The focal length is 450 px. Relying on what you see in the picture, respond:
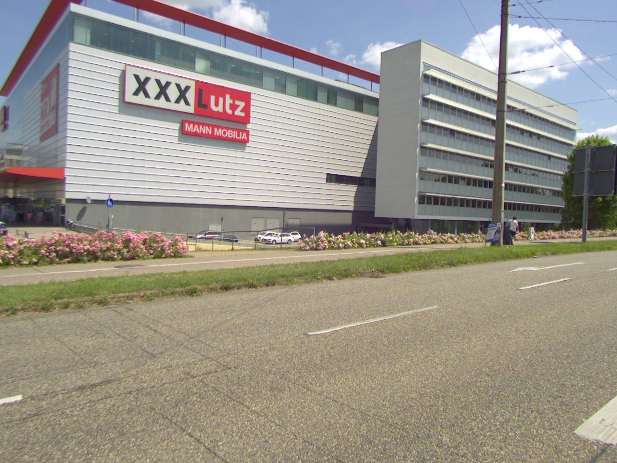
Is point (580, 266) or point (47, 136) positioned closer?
point (580, 266)

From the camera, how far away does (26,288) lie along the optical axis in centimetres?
756

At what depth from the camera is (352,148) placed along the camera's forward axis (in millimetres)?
79293

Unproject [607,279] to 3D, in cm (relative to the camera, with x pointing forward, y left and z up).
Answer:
(1119, -728, -111)

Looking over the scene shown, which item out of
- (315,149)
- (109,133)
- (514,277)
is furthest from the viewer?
(315,149)

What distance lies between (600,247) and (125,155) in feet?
161

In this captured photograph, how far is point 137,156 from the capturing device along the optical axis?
54743 mm

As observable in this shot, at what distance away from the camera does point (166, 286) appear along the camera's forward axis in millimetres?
8342

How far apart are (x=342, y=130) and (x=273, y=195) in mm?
18394

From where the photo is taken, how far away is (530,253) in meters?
18.0

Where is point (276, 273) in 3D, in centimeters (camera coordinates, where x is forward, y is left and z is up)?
(1005, 72, -90)

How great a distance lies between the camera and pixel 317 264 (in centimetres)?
1158

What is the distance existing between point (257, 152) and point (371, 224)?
24.4 m

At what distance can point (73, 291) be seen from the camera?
7.44m

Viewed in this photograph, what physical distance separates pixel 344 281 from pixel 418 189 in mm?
56667

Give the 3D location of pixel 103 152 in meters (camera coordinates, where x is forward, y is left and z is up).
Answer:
(52.12, 24.40, 9.00)

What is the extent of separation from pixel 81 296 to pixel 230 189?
57139 mm

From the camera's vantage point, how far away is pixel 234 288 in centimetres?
906

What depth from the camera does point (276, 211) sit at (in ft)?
227

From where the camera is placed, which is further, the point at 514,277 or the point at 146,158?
the point at 146,158

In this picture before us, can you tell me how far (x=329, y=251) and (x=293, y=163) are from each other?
182ft

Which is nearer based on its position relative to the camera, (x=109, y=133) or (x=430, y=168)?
(x=109, y=133)

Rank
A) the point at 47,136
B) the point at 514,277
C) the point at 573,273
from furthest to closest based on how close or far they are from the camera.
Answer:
the point at 47,136 > the point at 573,273 > the point at 514,277
